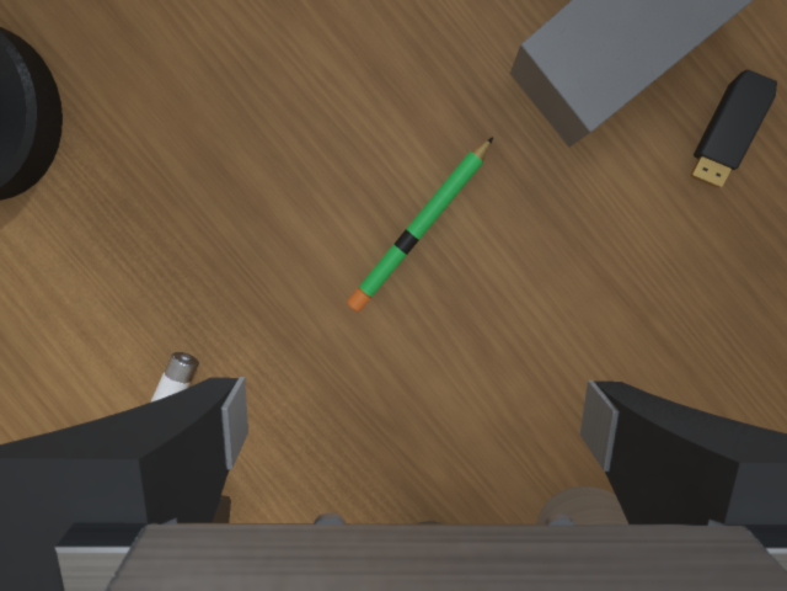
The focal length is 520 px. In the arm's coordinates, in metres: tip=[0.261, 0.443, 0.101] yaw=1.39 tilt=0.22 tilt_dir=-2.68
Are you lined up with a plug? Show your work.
Plug: pixel (733, 127)
Spot straight below the gripper: (432, 323)
Gap right in the picture ~ 0.129 m
Gap up in the picture ~ 0.093 m
Picture right, in the arm's axes = (cos(yaw), sin(yaw)) = (cos(1.39), sin(1.39)) = (0.180, 0.984)
Picture up, in the arm's axes = (-sin(yaw), cos(yaw)) = (-0.984, 0.180)
Move = gap right * picture right + gap up * picture up = 0.129 * (0.180, 0.984) + 0.093 * (-0.984, 0.180) = (-0.068, 0.144) m
Goal = tip + move = (0.261, 0.443) + (-0.068, 0.144) = (0.193, 0.587) m
Distance to move = sqrt((-0.068)**2 + 0.144**2) = 0.159 m
Lined up (within 0.02 m)? 0.159 >= 0.02, so no
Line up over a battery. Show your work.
Battery: pixel (176, 374)
Spot straight below the gripper: (432, 323)
Gap right in the picture ~ -0.129 m
Gap up in the picture ~ -0.030 m
Picture right, in the arm's axes = (cos(yaw), sin(yaw)) = (cos(1.39), sin(1.39)) = (0.180, 0.984)
Picture up, in the arm's axes = (-sin(yaw), cos(yaw)) = (-0.984, 0.180)
Move = gap right * picture right + gap up * picture up = -0.129 * (0.180, 0.984) + (-0.030) * (-0.984, 0.180) = (0.006, -0.132) m
Goal = tip + move = (0.261, 0.443) + (0.006, -0.132) = (0.267, 0.311) m
Distance to move = sqrt(0.006**2 + (-0.132)**2) = 0.132 m
Already lined up (within 0.02 m)? 0.132 >= 0.02, so no
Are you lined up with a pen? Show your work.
Pen: pixel (418, 227)
Spot straight below the gripper: (432, 323)
Gap right in the picture ~ -0.008 m
Gap up in the picture ~ 0.047 m
Picture right, in the arm's axes = (cos(yaw), sin(yaw)) = (cos(1.39), sin(1.39)) = (0.180, 0.984)
Picture up, in the arm's axes = (-sin(yaw), cos(yaw)) = (-0.984, 0.180)
Move = gap right * picture right + gap up * picture up = -0.008 * (0.180, 0.984) + 0.047 * (-0.984, 0.180) = (-0.048, 0.001) m
Goal = tip + move = (0.261, 0.443) + (-0.048, 0.001) = (0.213, 0.444) m
Distance to move = sqrt((-0.048)**2 + 0.001**2) = 0.048 m
Lined up (within 0.02 m)? 0.048 >= 0.02, so no
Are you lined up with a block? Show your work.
Block: pixel (609, 54)
Spot straight below the gripper: (432, 323)
Gap right in the picture ~ 0.066 m
Gap up in the picture ~ 0.115 m
Picture right, in the arm's axes = (cos(yaw), sin(yaw)) = (cos(1.39), sin(1.39)) = (0.180, 0.984)
Picture up, in the arm's axes = (-sin(yaw), cos(yaw)) = (-0.984, 0.180)
Move = gap right * picture right + gap up * picture up = 0.066 * (0.180, 0.984) + 0.115 * (-0.984, 0.180) = (-0.101, 0.086) m
Goal = tip + move = (0.261, 0.443) + (-0.101, 0.086) = (0.160, 0.529) m
Distance to move = sqrt((-0.101)**2 + 0.086**2) = 0.133 m
Lined up (within 0.02 m)? 0.133 >= 0.02, so no
